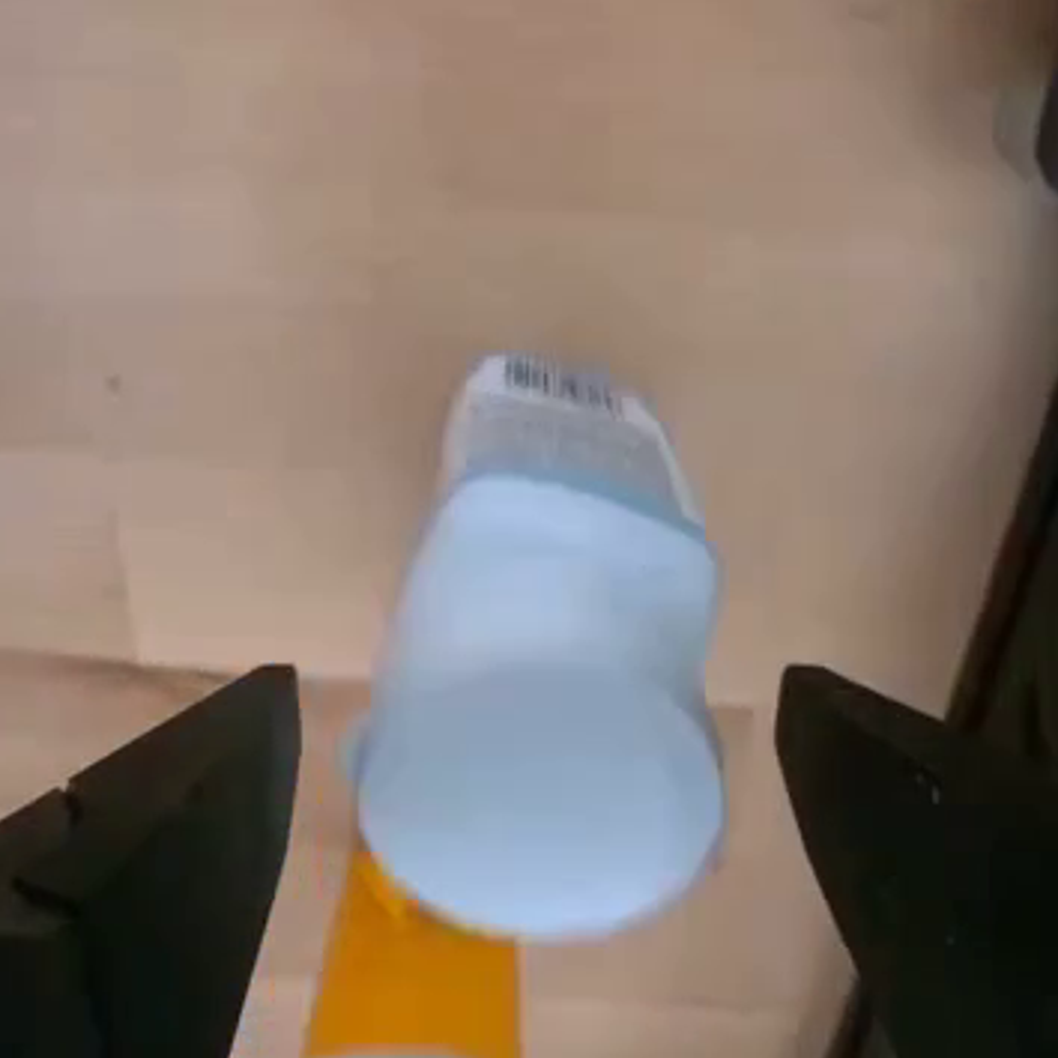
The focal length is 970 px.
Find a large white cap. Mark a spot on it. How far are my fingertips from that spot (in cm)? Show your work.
Where the fingertips would meet: at (555, 703), depth ≈ 10.9 cm
Large white cap: at (536, 772), depth ≈ 10.2 cm
Ahead = object depth - fingertip depth = 10.2 - 10.9 = -0.7 cm
Right of the fingertips ≈ -0.3 cm
Down from the fingertips ≈ 0.6 cm
Straight-line distance = sqrt(ahead^2 + right^2 + down^2) = sqrt((-0.7)^2 + (-0.3)^2 + 0.6^2) = 1.0 cm
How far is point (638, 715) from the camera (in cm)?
10.1
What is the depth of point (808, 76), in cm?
14.7
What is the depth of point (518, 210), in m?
0.157
